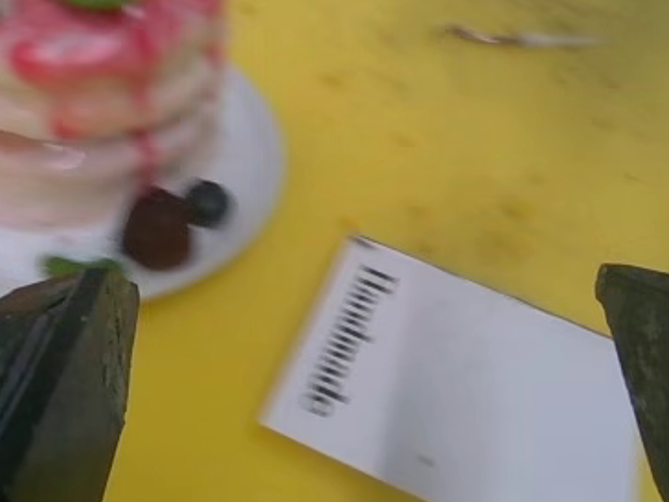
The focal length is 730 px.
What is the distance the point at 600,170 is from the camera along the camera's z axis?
26.9 cm

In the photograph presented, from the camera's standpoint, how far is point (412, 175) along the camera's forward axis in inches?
9.44

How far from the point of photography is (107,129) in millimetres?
163

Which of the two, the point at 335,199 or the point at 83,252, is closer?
the point at 83,252

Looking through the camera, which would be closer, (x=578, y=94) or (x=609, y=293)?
(x=609, y=293)

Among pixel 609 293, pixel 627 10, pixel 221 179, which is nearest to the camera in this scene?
pixel 609 293

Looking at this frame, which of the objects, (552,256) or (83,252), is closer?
(83,252)

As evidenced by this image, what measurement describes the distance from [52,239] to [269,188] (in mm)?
59

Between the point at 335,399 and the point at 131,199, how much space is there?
7.1 centimetres

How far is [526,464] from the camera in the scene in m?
0.174

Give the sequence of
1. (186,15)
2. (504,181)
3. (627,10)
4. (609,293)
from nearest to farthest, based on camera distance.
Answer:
(609,293)
(186,15)
(504,181)
(627,10)

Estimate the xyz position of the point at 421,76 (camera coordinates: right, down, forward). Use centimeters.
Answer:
(3.4, -6.8, 28.4)

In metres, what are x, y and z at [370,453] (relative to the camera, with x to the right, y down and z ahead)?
(0.008, 0.047, 0.169)

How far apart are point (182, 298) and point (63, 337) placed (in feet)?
0.381

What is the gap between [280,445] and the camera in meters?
0.168

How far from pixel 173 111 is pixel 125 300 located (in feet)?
0.291

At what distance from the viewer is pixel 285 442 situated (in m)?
0.169

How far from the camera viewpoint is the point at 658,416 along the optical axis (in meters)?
0.089

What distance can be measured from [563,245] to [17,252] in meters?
0.162

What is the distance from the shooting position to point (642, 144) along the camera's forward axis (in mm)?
289

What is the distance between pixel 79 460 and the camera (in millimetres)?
74

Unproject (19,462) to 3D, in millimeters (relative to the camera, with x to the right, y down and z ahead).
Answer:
(-26, 18, 59)

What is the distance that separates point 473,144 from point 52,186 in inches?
5.88
